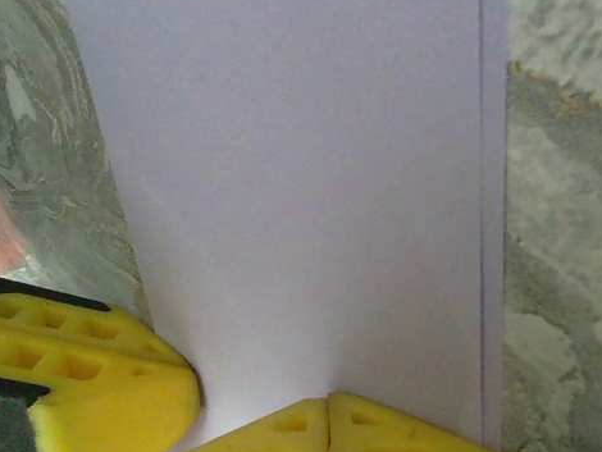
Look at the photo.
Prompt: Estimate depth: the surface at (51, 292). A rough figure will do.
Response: 15 centimeters

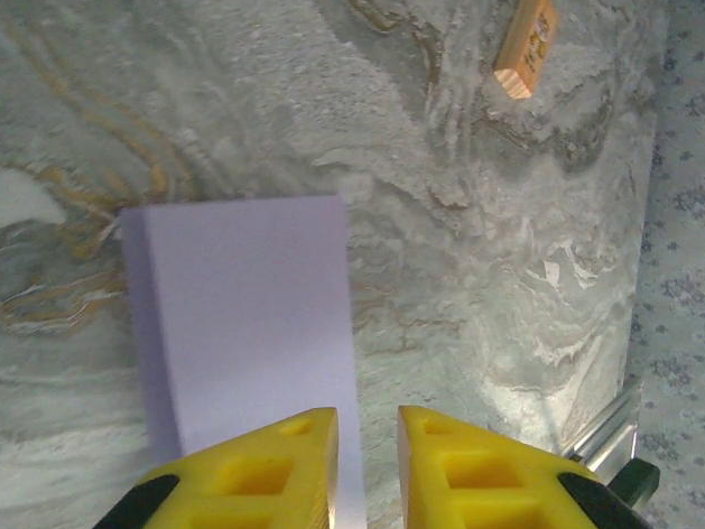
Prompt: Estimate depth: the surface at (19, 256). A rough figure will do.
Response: 13 centimeters

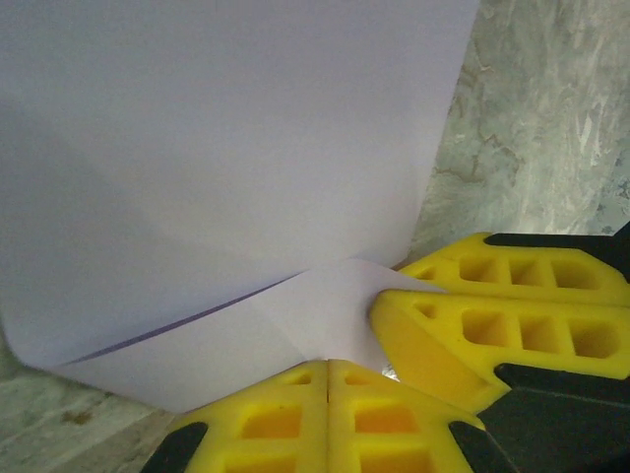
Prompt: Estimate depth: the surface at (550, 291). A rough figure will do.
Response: 10 centimeters

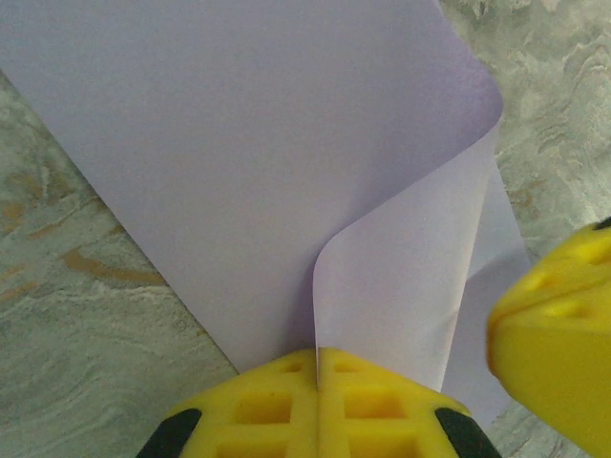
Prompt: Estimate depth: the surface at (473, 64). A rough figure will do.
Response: 11 centimeters

